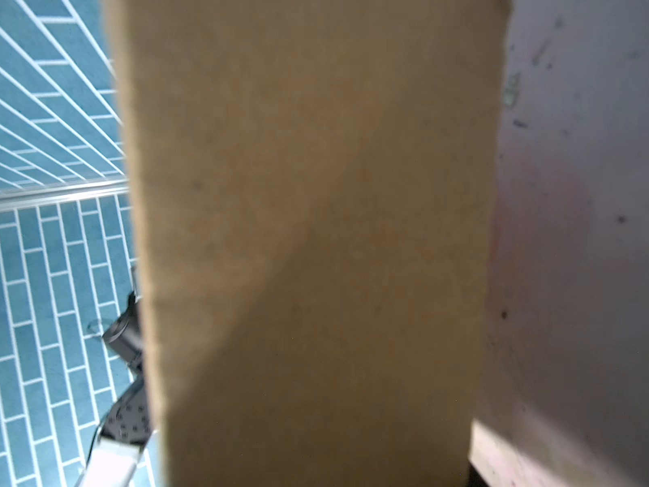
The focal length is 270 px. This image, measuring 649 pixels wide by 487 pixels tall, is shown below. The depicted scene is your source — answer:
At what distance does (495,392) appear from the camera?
104 mm

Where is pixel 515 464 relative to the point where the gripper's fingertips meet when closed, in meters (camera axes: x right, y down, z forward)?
(0.071, 0.026, 0.008)

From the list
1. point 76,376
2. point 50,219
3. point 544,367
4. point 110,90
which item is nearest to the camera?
point 544,367

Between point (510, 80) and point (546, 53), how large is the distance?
0.033ft

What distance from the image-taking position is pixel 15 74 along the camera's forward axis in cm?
40.1

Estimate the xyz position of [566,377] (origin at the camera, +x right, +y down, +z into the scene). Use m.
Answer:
(0.071, 0.037, 0.076)

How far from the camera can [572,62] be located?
2.49 inches

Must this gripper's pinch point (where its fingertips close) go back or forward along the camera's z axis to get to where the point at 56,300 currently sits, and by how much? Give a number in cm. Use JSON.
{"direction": "forward", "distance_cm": 59.1}

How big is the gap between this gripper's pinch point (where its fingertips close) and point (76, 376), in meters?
0.85

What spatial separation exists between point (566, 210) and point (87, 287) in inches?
35.79

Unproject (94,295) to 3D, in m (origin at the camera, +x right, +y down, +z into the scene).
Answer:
(-0.565, 0.121, 0.700)

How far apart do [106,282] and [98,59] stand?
19.88 inches

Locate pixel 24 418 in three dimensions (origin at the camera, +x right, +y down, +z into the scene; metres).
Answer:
(-0.670, 0.365, 0.631)

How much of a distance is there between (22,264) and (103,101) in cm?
48.2

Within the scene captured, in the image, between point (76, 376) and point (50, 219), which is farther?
point (50, 219)

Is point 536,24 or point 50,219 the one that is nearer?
point 536,24

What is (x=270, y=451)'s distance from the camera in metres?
0.05

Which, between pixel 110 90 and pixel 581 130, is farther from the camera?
pixel 110 90

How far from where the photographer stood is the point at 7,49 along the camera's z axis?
367 millimetres

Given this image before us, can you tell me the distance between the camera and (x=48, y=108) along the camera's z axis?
18.38 inches

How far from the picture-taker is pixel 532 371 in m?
0.09

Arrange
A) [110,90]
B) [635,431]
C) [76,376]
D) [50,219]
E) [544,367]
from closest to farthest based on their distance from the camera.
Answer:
[635,431], [544,367], [110,90], [76,376], [50,219]

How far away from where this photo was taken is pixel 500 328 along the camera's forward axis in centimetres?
9.6

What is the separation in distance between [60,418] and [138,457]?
46.6 centimetres

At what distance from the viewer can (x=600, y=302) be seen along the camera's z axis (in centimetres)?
6.5

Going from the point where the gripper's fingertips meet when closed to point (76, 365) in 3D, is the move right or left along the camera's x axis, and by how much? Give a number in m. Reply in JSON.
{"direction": "left", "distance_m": 0.590}
